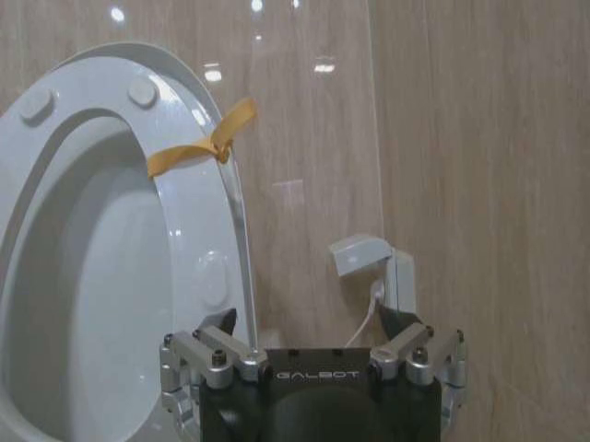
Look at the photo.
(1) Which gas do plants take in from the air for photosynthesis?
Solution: Carbon dioxide
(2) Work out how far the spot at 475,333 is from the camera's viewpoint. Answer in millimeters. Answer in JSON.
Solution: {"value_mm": 405}
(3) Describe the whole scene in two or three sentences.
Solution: A robot gripper with metal-jointed fingers is over a white toilet, with a yellow-orange strip tied around the seat. Shiny beige surfaces with a streaky pattern fill the background. A white fixture with a thin white cord is to the right of the toilet.
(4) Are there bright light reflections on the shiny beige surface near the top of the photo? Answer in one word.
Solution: Yes
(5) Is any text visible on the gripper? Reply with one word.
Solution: Yes
